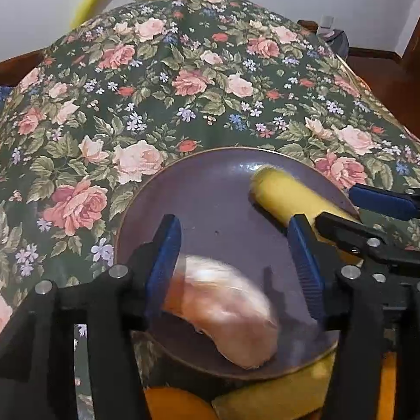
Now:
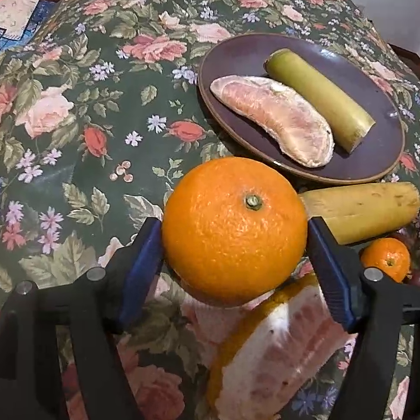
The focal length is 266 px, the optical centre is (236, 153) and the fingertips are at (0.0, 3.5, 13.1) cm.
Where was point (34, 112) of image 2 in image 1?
out of view
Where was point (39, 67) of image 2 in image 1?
out of view
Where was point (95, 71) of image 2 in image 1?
[20, 260]
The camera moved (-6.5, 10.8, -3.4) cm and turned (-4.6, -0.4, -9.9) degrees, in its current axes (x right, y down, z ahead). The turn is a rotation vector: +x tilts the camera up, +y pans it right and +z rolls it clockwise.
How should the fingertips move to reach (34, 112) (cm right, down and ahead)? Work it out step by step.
Match in image 1: out of view, so can't triangulate
Depth by eye ~ 14.2 cm
Right of the camera ~ -13.8 cm
Down from the camera ~ -2.8 cm
Offset = (right, down, depth) - fingertips = (-13.8, -2.8, 14.2) - (0.0, 3.5, 13.1) = (-13.8, -6.3, 1.1) cm
Would closing now pinch that exact spot? no
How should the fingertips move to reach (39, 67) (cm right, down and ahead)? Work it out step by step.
Match in image 1: out of view, so can't triangulate
Depth by eye ~ 16.1 cm
Right of the camera ~ -15.7 cm
Down from the camera ~ -6.9 cm
Offset = (right, down, depth) - fingertips = (-15.7, -6.9, 16.1) - (0.0, 3.5, 13.1) = (-15.7, -10.4, 3.0) cm
Would closing now pinch that exact spot? no
